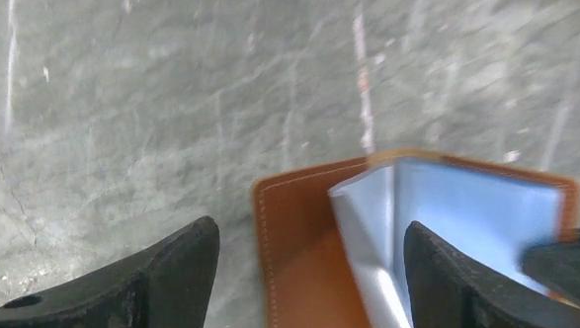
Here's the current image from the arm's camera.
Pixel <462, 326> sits 8.0 centimetres from the camera.
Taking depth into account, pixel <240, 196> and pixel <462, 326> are 12.5 centimetres apart.
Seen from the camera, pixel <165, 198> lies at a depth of 18.3 centimetres.
